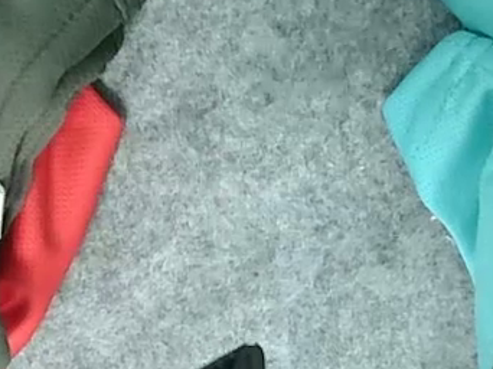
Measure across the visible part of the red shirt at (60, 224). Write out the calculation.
Real size: about 1.7 cm
Edges: (21, 208), (84, 235)
Size in pixels = sqrt((84 - 21)^2 + (235 - 208)^2) = 69 px
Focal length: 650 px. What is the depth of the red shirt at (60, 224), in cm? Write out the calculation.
Depth = focal length * real size / size in pixels = 650 * 1.7 / 69 = 16.0 cm
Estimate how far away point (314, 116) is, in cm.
16.7
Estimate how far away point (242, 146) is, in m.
0.169
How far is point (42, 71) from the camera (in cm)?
12.8
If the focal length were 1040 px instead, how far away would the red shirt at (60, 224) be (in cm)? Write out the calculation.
Depth = focal length * real size / size in pixels = 1040 * 1.7 / 69 = 25.6 cm
